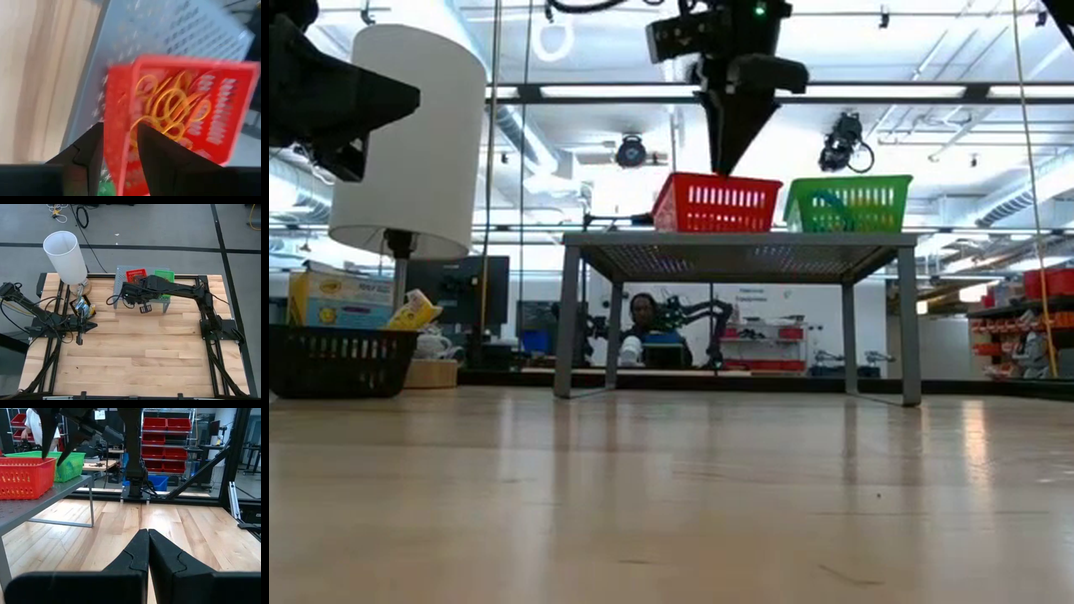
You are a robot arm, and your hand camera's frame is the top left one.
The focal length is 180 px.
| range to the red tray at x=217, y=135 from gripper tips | 15.6 centimeters. |
